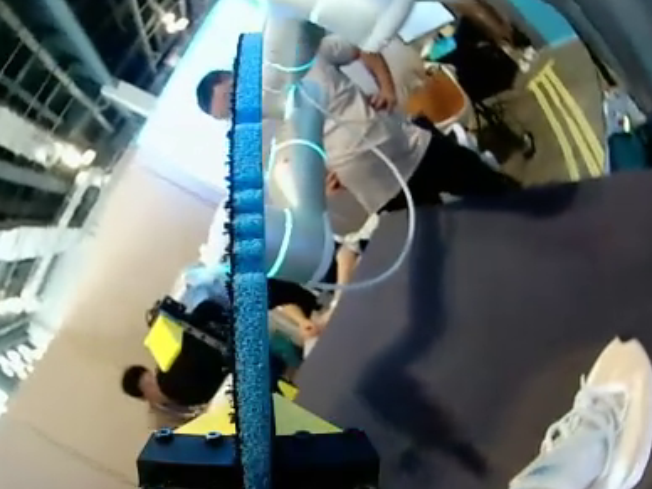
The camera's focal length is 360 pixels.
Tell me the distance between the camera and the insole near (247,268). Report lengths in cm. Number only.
7

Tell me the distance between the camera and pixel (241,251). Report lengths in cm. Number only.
7

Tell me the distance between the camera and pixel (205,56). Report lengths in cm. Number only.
162

